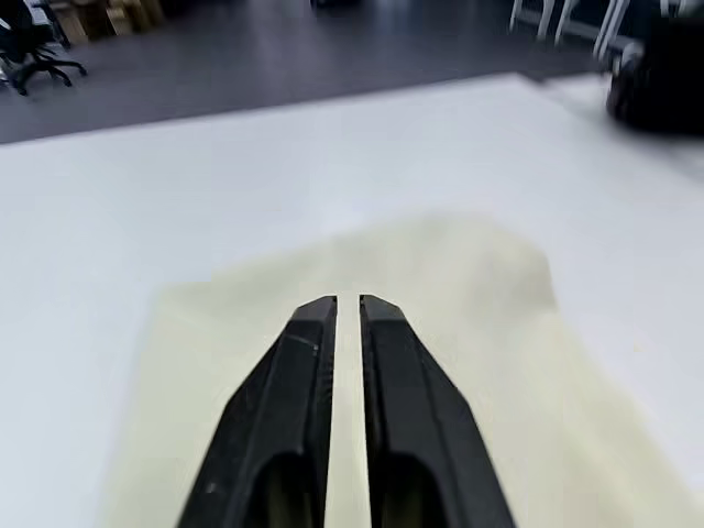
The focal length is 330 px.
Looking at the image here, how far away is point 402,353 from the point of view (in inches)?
2.60

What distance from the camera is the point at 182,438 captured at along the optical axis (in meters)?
0.109

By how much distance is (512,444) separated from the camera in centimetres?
10.3

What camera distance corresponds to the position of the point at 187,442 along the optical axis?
108 mm

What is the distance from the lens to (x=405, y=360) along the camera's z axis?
0.212 ft

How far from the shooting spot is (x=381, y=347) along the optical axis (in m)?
0.067
